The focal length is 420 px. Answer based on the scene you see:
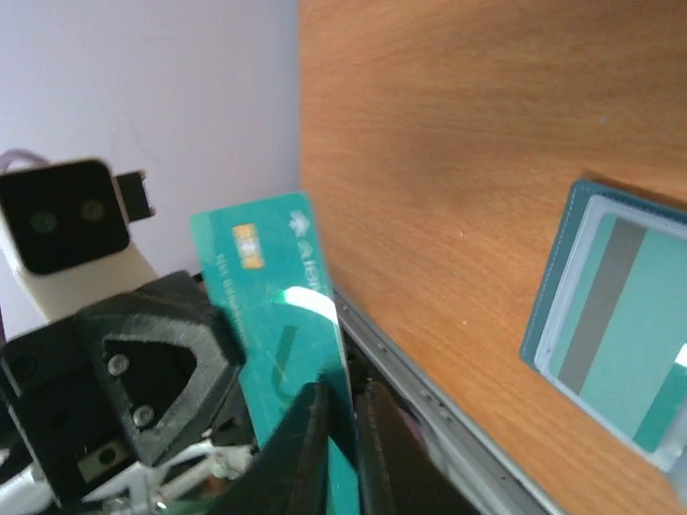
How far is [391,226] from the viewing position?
373mm

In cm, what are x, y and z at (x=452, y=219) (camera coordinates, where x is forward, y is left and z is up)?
(29.0, -7.7, 2.4)

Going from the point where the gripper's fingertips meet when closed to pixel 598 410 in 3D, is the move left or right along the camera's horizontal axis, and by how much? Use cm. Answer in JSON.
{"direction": "right", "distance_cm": 11.5}

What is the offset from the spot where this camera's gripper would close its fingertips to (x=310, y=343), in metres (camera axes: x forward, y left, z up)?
(0.014, 0.008, 0.011)

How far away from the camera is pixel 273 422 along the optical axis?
122 millimetres

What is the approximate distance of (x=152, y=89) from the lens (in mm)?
565

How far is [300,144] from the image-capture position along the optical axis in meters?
0.597

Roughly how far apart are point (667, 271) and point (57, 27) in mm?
648

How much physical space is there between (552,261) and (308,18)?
0.439m

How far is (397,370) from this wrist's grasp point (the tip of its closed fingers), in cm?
31.2

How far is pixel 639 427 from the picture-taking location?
170 millimetres

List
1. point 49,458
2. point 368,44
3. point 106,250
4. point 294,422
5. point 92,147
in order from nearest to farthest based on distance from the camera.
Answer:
point 294,422, point 49,458, point 106,250, point 368,44, point 92,147

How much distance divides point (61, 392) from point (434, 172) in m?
0.251

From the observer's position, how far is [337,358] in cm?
10.6

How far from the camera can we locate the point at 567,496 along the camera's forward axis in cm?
22.3

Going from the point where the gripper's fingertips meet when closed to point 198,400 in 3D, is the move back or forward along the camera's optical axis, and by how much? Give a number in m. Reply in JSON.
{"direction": "forward", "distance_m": 0.035}

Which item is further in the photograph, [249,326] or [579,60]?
[579,60]

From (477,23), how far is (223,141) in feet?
1.489

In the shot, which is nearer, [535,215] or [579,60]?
[579,60]

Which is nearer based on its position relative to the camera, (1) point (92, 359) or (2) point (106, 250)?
(1) point (92, 359)

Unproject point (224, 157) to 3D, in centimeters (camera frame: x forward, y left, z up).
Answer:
(63.0, 17.3, 14.5)

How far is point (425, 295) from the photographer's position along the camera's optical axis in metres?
0.332

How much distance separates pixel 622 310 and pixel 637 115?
0.079 meters

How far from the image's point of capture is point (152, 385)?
15.7cm

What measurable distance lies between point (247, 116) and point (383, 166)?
0.329m

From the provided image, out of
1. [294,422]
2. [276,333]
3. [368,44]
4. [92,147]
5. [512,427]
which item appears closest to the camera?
[294,422]

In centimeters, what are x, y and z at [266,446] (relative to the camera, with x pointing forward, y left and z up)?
(6.5, 1.1, -3.0)
